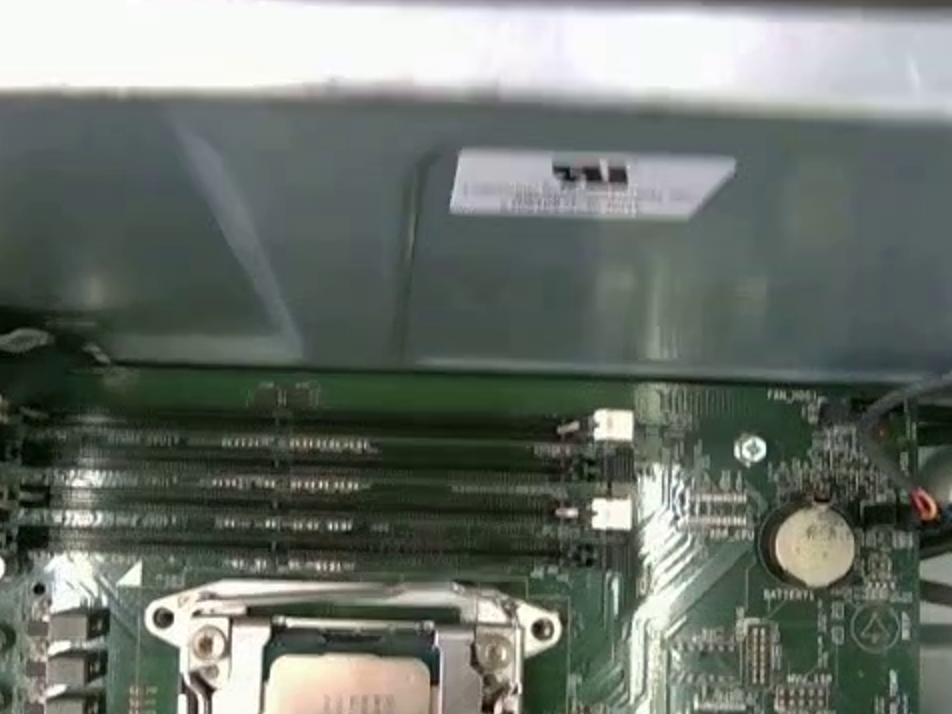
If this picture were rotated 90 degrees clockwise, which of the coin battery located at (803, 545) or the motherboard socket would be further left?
the motherboard socket
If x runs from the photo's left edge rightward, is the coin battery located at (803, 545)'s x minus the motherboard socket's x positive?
yes
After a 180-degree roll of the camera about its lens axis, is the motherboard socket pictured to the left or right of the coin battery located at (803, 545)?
right
